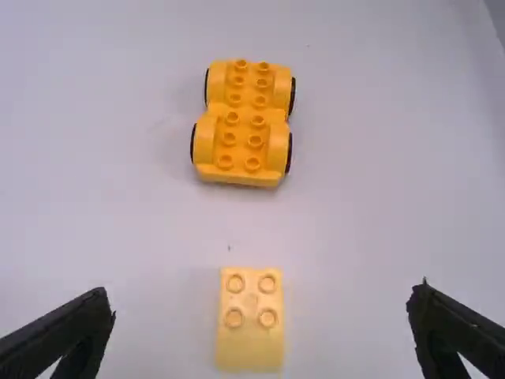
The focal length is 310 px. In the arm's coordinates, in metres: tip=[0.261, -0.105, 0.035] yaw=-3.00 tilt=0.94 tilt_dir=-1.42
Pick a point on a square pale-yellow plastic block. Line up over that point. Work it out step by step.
Square pale-yellow plastic block: at (249, 345)
Where the gripper would land: (263, 320)
Offset right in the picture ~ -0.006 m
Offset up in the picture ~ -0.010 m
Picture right, in the arm's axes = (cos(yaw), sin(yaw)) = (cos(-3.00), sin(-3.00)) = (-0.990, -0.141)
Picture up, in the arm's axes = (-sin(yaw), cos(yaw)) = (0.141, -0.990)
Move = offset right * picture right + offset up * picture up = -0.006 * (-0.990, -0.141) + (-0.010) * (0.141, -0.990) = (0.005, 0.011) m
Target = tip + move = (0.261, -0.105) + (0.005, 0.011) = (0.266, -0.094) m
Length of the move = sqrt(0.005**2 + 0.011**2) = 0.012 m
Lined up to begin with (within 0.02 m)? 0.012 < 0.02, so yes
